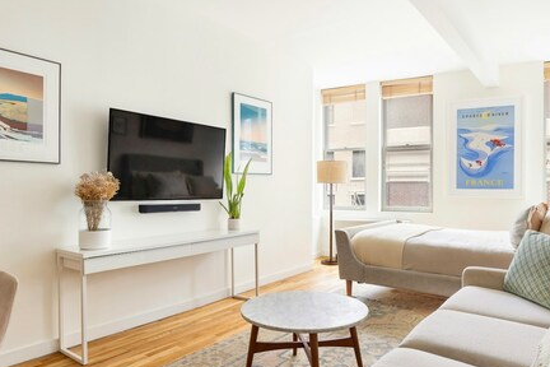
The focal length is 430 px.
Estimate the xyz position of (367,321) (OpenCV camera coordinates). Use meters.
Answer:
(0.72, 1.08, 3.33)

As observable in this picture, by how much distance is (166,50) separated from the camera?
3.57 metres

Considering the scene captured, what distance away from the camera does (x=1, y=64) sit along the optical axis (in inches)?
100

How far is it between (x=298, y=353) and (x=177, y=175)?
172cm

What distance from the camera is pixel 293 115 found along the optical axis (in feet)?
16.8

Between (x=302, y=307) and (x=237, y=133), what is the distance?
7.62 feet

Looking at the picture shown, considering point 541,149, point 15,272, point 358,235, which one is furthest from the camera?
point 541,149

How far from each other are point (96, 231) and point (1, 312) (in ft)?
4.99

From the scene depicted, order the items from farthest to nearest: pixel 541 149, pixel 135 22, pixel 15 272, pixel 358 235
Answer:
pixel 541 149
pixel 358 235
pixel 135 22
pixel 15 272

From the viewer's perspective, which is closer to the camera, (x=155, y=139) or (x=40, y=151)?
(x=40, y=151)

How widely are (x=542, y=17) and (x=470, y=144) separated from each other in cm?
192

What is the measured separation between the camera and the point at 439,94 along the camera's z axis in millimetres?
5717

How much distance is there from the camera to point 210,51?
3.98 meters

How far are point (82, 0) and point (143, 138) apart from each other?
3.27ft

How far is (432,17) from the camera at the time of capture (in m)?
3.18

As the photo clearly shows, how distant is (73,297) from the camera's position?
9.47ft

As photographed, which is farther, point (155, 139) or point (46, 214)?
point (155, 139)

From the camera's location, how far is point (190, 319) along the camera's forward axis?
3.46 m

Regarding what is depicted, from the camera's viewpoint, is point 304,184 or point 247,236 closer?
point 247,236

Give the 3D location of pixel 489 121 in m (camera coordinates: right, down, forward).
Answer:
(2.67, -0.76, 5.38)

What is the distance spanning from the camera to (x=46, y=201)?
2.76 metres

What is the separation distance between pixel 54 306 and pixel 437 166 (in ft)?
15.7

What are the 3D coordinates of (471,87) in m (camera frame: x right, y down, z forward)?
(2.50, -1.22, 5.52)
